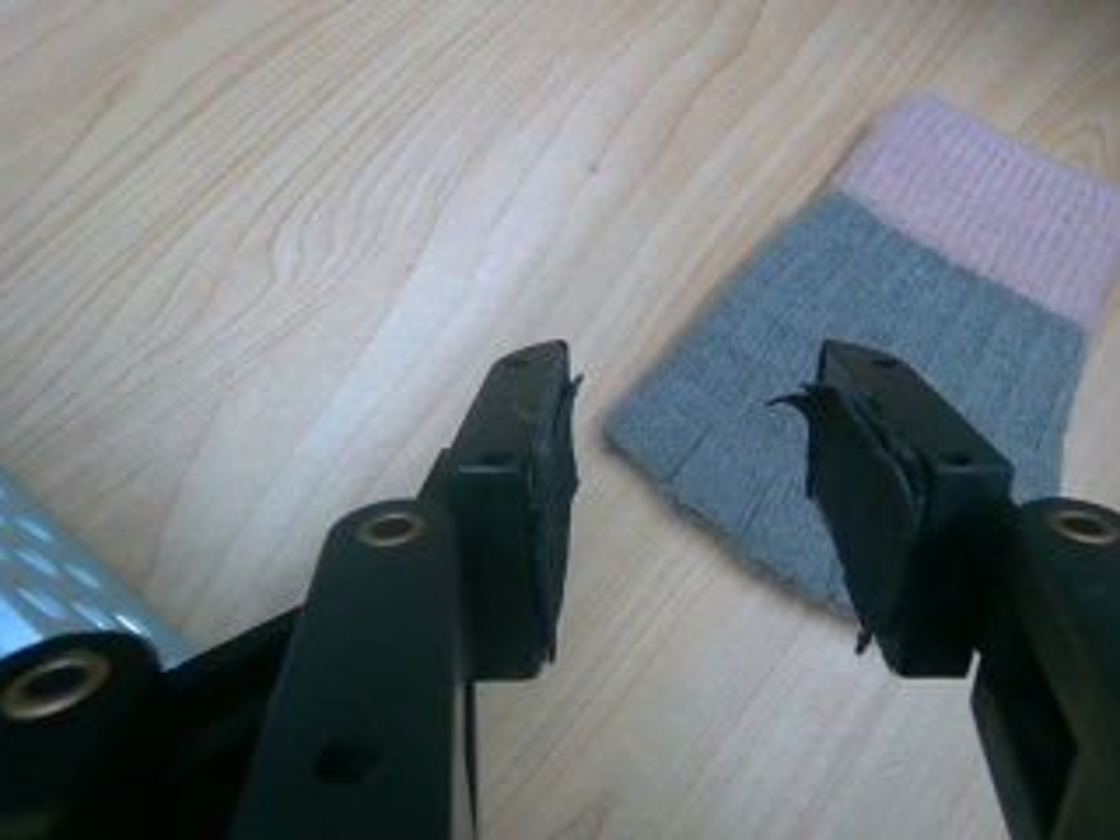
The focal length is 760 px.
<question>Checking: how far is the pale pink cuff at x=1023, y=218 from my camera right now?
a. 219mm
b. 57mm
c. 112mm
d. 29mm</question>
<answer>a.</answer>
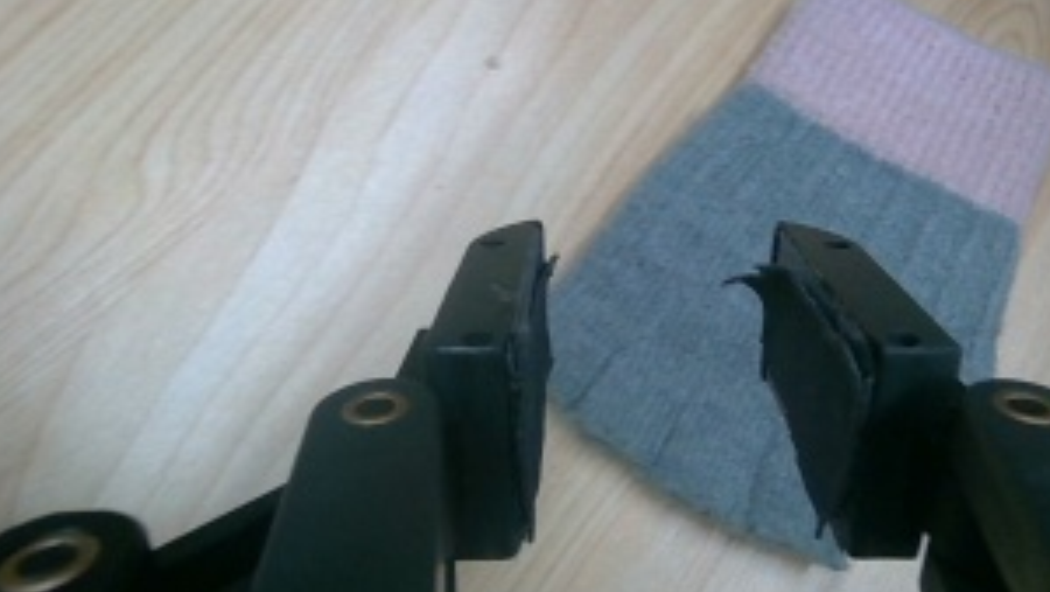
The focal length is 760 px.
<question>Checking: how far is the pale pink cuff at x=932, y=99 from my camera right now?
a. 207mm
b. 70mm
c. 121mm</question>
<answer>a.</answer>
